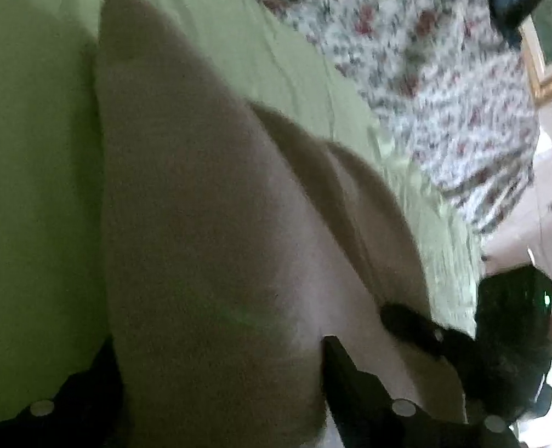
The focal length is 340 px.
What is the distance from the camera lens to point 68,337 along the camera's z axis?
108mm

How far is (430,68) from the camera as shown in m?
0.492

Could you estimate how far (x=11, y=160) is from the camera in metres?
0.112

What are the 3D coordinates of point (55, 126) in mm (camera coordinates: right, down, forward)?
(-105, -51, 135)

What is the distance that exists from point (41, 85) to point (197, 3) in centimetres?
21.3

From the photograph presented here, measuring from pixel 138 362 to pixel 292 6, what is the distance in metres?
0.482

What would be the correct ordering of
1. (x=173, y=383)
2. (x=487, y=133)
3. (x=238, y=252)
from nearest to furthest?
1. (x=173, y=383)
2. (x=238, y=252)
3. (x=487, y=133)

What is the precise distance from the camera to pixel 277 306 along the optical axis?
10.3 cm

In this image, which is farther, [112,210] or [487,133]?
[487,133]

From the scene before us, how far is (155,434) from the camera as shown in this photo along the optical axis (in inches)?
3.15

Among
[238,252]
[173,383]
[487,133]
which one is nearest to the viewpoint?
[173,383]

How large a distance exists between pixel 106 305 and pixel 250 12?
1.225 feet

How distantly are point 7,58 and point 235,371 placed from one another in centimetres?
18.8

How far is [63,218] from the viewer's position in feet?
0.407

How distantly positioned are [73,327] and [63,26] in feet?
0.597

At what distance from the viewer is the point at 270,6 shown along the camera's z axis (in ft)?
1.342

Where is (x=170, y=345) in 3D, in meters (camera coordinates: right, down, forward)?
(-0.030, 0.035, 0.090)

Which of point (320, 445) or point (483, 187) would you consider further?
point (483, 187)

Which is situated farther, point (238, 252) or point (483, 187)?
point (483, 187)

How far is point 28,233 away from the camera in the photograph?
0.358 ft

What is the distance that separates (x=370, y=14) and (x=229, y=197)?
0.464 meters

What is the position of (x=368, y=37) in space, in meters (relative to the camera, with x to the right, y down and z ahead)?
(0.152, -0.290, 0.455)

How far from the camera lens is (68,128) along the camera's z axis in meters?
0.140
